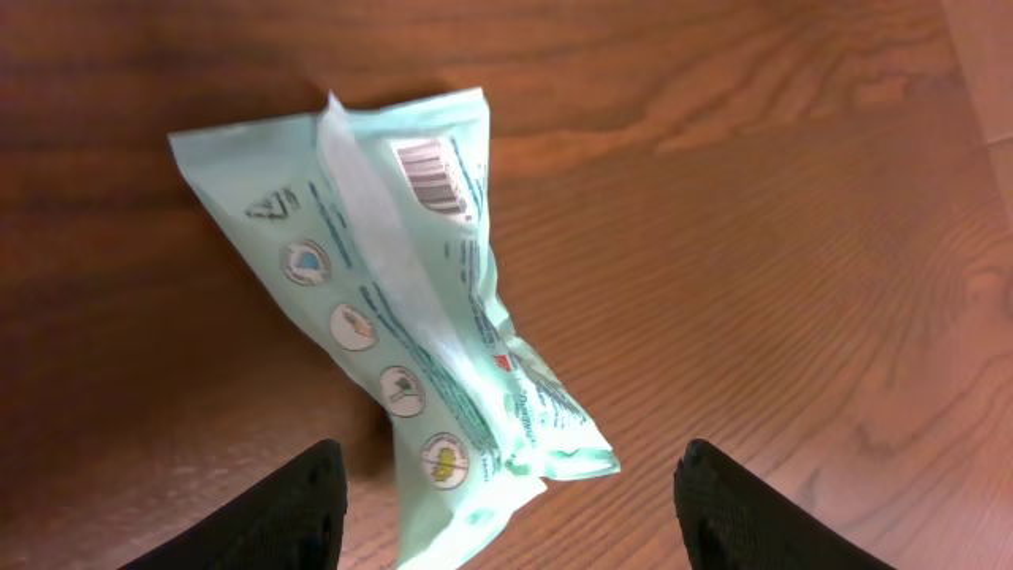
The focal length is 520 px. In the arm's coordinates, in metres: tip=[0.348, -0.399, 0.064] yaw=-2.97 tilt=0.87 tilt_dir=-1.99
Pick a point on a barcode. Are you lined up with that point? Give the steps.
Barcode: pixel (420, 155)
Where the gripper would land if lowered vertically: (435, 453)
Offset right in the image ≈ -0.005 m
Offset up in the image ≈ 0.077 m
Image right, in the arm's axes = (cos(yaw), sin(yaw)) = (cos(-2.97), sin(-2.97)) = (-0.985, -0.171)
Image up, in the arm's axes = (-sin(yaw), cos(yaw)) = (0.171, -0.985)
Move = offset right × image right + offset up × image up = -0.005 × (-0.985, -0.171) + 0.077 × (0.171, -0.985) = (0.018, -0.075) m
Target = tip + move = (0.348, -0.399) + (0.018, -0.075) = (0.366, -0.474) m
Distance to move = √(0.018² + (-0.075)²) = 0.077 m
Lined up (within 0.02 m)? 0.077 ≥ 0.02, so no
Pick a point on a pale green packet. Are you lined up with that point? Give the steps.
Pale green packet: pixel (339, 190)
Where the gripper would land if lowered vertically: (435, 453)
Offset right in the image ≈ -0.026 m
Offset up in the image ≈ 0.060 m
Image right, in the arm's axes = (cos(yaw), sin(yaw)) = (cos(-2.97), sin(-2.97)) = (-0.985, -0.171)
Image up, in the arm's axes = (-sin(yaw), cos(yaw)) = (0.171, -0.985)
Move = offset right × image right + offset up × image up = -0.026 × (-0.985, -0.171) + 0.060 × (0.171, -0.985) = (0.036, -0.055) m
Target = tip + move = (0.348, -0.399) + (0.036, -0.055) = (0.384, -0.454) m
Distance to move = √(0.036² + (-0.055)²) = 0.066 m
Lined up (within 0.02 m)? 0.066 ≥ 0.02, so no
